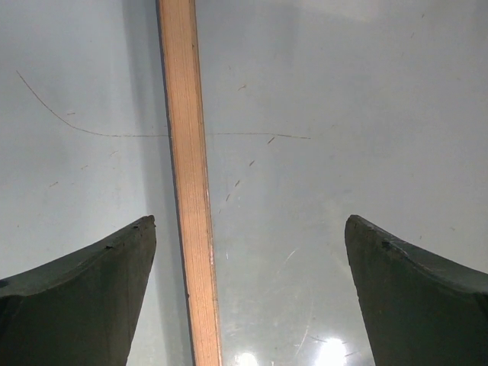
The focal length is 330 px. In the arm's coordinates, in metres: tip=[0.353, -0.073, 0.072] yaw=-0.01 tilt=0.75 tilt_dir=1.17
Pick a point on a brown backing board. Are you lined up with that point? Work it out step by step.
Brown backing board: at (178, 19)
Spot straight below the gripper: (218, 195)
Offset right in the picture ≈ -0.022 m
Offset up in the picture ≈ 0.101 m
Picture right, in the arm's axes = (cos(yaw), sin(yaw)) = (cos(-0.01), sin(-0.01)) = (1.000, -0.010)
Picture up, in the arm's axes = (-sin(yaw), cos(yaw)) = (0.010, 1.000)
Move = offset right * picture right + offset up * picture up = -0.022 * (1.000, -0.010) + 0.101 * (0.010, 1.000) = (-0.021, 0.101) m
Goal = tip + move = (0.353, -0.073) + (-0.021, 0.101) = (0.332, 0.028) m
Length of the move = sqrt((-0.021)^2 + 0.101^2) = 0.103 m
Lined up (within 0.02 m)? 0.103 >= 0.02, so no
